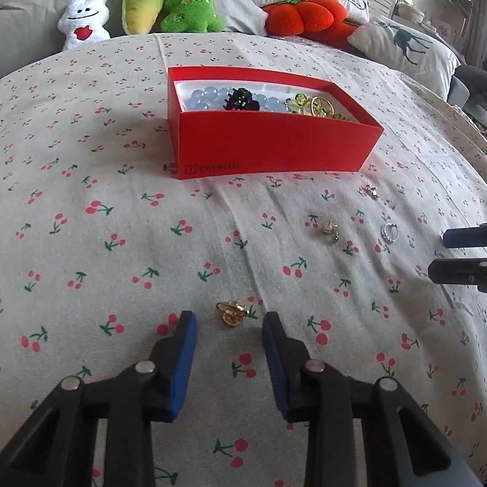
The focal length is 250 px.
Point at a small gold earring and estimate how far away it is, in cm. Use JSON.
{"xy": [232, 313], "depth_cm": 12.5}
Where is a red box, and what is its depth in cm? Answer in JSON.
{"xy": [272, 143], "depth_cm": 16.5}
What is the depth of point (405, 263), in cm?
15.7
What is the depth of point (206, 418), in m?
0.094
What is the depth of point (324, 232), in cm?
16.3
